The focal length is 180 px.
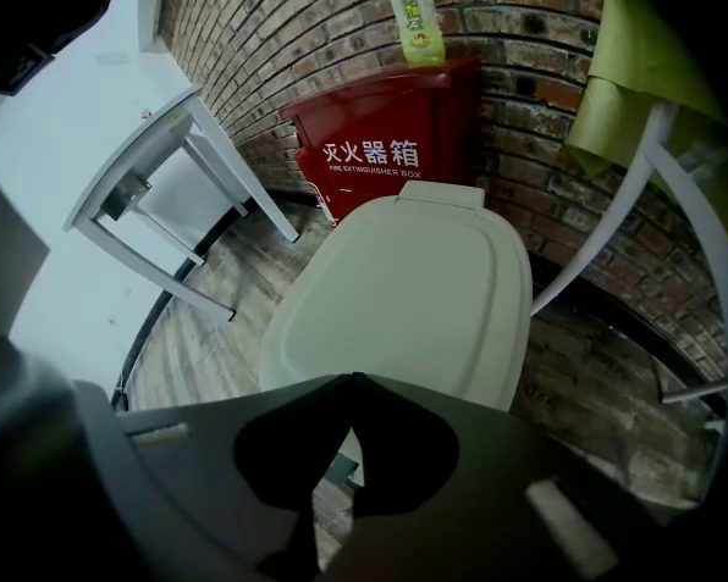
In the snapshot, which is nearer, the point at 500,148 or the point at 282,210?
the point at 500,148

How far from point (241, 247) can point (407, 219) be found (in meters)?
1.183

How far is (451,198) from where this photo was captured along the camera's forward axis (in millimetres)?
187

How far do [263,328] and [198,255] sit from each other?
108.0 cm

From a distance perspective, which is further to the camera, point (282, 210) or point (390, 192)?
point (282, 210)

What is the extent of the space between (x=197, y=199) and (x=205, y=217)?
0.155m

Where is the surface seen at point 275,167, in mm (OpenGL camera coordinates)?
(-493, 695, -850)

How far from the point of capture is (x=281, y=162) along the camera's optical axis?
2.564 ft

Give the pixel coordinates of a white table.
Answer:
[155,137]

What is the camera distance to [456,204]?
0.179 m

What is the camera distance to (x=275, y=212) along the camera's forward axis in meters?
0.720

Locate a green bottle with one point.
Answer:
(414, 23)

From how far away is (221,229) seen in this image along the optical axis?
1.189 m

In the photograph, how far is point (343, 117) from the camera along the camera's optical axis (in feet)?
0.766

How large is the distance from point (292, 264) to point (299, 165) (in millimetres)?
441

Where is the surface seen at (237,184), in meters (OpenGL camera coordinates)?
(-0.916, 0.774, -1.055)

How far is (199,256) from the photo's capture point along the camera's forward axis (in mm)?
1064

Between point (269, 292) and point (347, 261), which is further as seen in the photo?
point (269, 292)

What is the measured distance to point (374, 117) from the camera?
21.1 cm

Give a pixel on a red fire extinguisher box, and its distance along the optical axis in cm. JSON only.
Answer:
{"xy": [385, 153], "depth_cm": 26.0}
